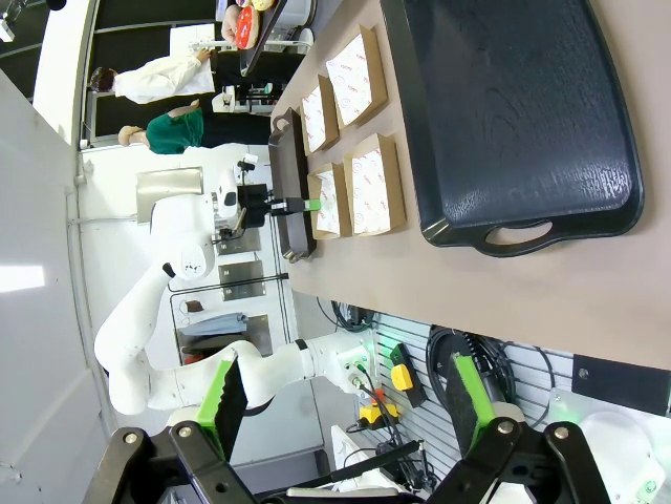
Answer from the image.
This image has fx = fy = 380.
- deeper of the large tray seen at 525,117 and pixel 603,334: the large tray seen at 525,117
- pixel 63,246–the large tray seen at 525,117 distance: 384 centimeters
- depth to pixel 63,246: 296 centimeters
- pixel 201,355 observed depth: 387 centimeters
- true distance pixel 342,131 to pixel 201,355: 372 centimeters
- pixel 330,365 or pixel 251,319 farther away: pixel 251,319
- pixel 342,131/pixel 294,310 farther from lens: pixel 294,310
